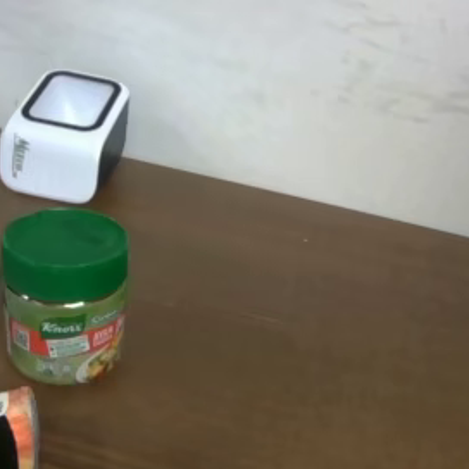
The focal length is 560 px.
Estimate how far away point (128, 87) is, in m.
0.602
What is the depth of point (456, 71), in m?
0.553
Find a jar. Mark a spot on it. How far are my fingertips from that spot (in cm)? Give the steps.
Where the fingertips would meet: at (276, 458), depth ~ 9.5 cm
Jar: at (66, 245), depth ~ 30.2 cm
Ahead = object depth - fingertip depth = 30.2 - 9.5 = 20.7 cm
Right of the fingertips ~ -11.4 cm
Down from the fingertips ~ -3.9 cm
Straight-line distance = sqrt(ahead**2 + right**2 + down**2) = sqrt(20.7**2 + (-11.4)**2 + (-3.9)**2) = 24.0 cm
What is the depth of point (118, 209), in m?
0.527
